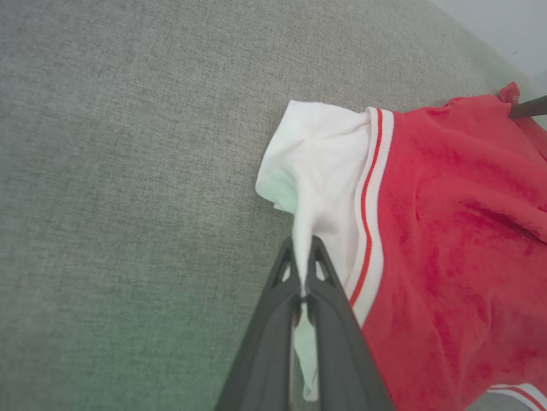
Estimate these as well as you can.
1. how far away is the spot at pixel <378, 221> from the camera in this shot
14.4 centimetres
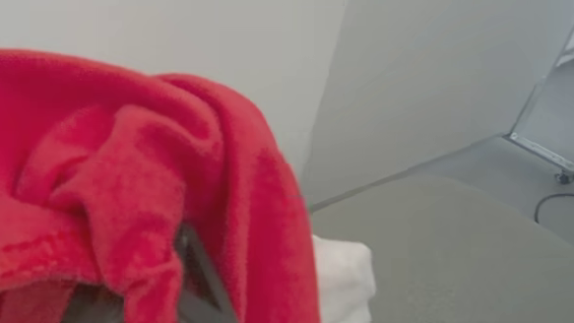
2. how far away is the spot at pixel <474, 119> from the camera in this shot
127.1 centimetres
